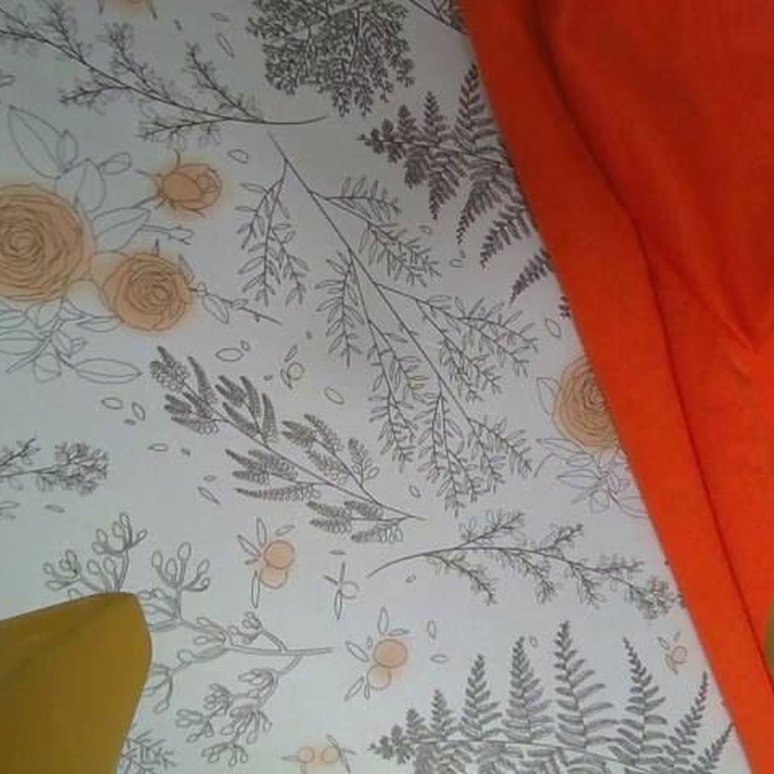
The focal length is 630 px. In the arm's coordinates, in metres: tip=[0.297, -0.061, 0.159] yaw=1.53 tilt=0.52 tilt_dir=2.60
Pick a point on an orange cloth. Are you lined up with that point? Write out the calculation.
Orange cloth: at (687, 137)
Going straight down, the gripper lands at: (353, 480)
Gap right in the image ≈ 0.131 m
Gap up in the image ≈ 0.131 m
Image right, in the arm's axes = (cos(yaw), sin(yaw)) = (cos(1.53), sin(1.53)) = (0.041, 0.999)
Image up, in the arm's axes = (-sin(yaw), cos(yaw)) = (-0.999, 0.041)
Move = gap right × image right + gap up × image up = 0.131 × (0.041, 0.999) + 0.131 × (-0.999, 0.041) = (-0.125, 0.136) m
Goal = tip + move = (0.297, -0.061) + (-0.125, 0.136) = (0.172, 0.075) m
Distance to move = √((-0.125)² + 0.136²) = 0.185 m
Lined up (within 0.02 m)? 0.185 ≥ 0.02, so no
